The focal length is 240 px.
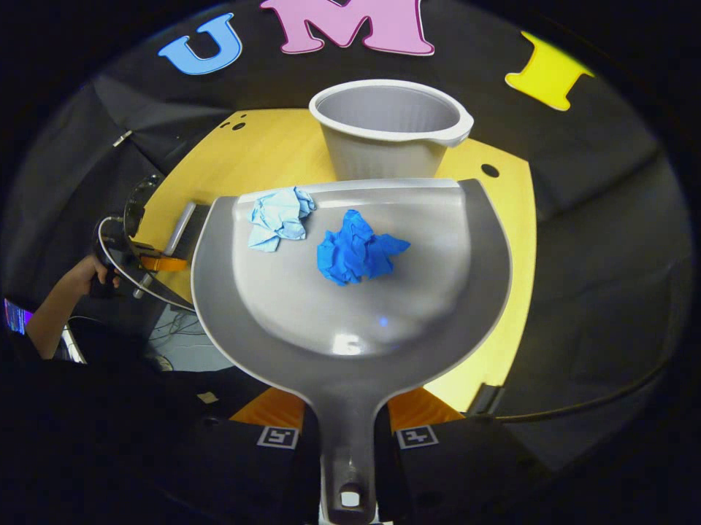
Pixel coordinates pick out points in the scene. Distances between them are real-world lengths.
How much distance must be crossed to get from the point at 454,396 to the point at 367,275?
323 millimetres

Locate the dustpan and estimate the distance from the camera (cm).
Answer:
[352,321], 15.0 cm

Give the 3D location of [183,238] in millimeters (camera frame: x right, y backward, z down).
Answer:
(-370, -422, -63)

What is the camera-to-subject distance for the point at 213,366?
106.1cm

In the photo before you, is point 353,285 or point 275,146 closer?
point 353,285

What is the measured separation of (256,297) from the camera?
15.9 centimetres

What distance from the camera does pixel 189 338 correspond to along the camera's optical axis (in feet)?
3.68

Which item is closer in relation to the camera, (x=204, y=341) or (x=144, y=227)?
(x=144, y=227)

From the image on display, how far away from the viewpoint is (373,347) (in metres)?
0.14

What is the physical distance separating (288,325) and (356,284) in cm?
5.7

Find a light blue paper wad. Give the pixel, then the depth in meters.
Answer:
[277,218], 0.168 meters

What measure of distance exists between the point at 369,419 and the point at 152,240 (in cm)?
67.6

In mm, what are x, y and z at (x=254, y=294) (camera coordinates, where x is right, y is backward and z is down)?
(-70, -160, 27)

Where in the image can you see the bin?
(391,127)

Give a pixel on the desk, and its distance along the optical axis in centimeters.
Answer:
(261, 149), 50.8 centimeters

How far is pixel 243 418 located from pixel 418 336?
0.374ft

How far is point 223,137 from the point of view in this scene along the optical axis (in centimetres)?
56.1

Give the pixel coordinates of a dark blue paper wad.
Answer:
[357,249]

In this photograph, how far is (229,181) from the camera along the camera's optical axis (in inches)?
18.77

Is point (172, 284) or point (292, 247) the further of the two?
point (172, 284)

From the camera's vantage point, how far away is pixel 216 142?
556 millimetres

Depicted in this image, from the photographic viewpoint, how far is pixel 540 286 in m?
0.35
